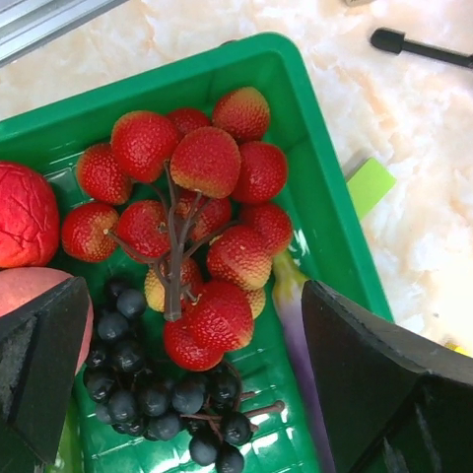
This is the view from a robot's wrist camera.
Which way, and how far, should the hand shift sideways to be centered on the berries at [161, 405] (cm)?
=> 1.7 centimeters left.
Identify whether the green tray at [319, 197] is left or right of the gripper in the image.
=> Right.
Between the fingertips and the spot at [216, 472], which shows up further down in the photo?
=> The spot at [216, 472].
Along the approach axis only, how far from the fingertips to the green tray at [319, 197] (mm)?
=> 99 millimeters.
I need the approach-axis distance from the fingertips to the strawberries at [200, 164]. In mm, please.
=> 90 millimeters.
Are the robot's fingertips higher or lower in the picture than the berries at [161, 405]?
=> Higher.
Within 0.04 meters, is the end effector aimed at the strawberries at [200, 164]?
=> Yes.
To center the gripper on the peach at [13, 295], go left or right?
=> Left.
